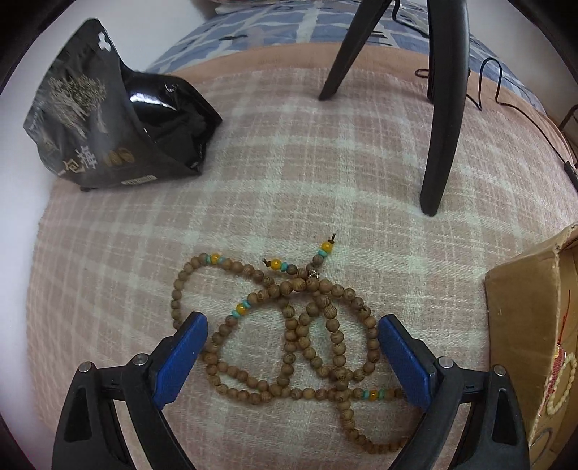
Q: Need to know the nearer one: the spot at pixel (263, 142) or the spot at pixel (430, 180).
A: The closer one is the spot at pixel (430, 180).
Q: how far away is the spot at pixel (262, 266) from the camera in this shot
Answer in inches.
A: I'd say 4.8 inches.
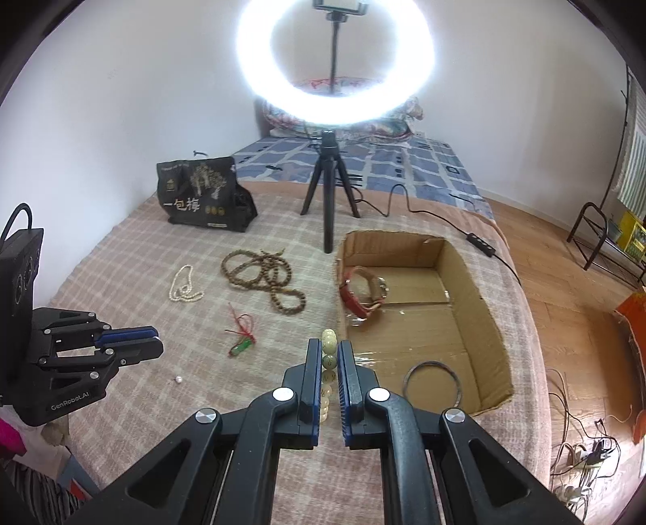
Q: Need to know the nearer one: the spot at pixel (533, 211) or the spot at pixel (269, 411).
A: The closer one is the spot at pixel (269, 411).
Q: how far away is the spot at pixel (487, 406) from the camera in this shot
Answer in inches.
A: I'd say 8.0 inches.
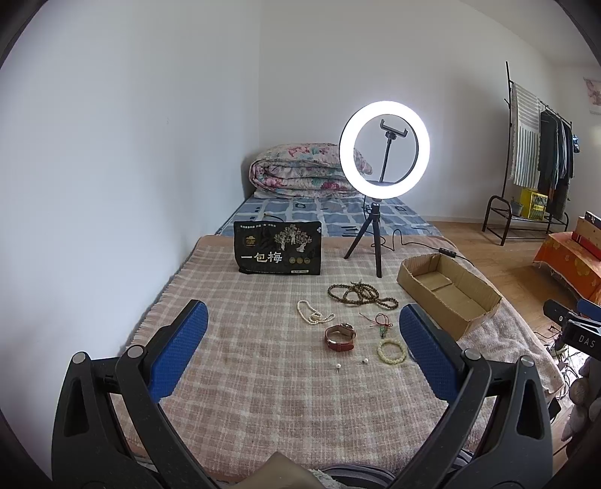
Q: Need to know the nearer one: the spot at pixel (239, 262) or the spot at pixel (331, 185).
A: The closer one is the spot at pixel (239, 262).
Q: how far away is the spot at pixel (423, 391) from the camera in this shot
Answer in inches.
A: I'd say 11.2 inches.
